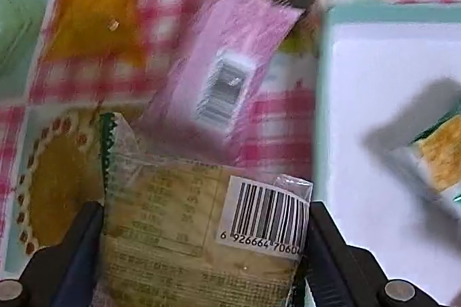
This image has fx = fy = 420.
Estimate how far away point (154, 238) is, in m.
0.095
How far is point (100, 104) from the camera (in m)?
0.262
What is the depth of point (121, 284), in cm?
9.2
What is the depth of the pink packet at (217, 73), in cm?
21.2
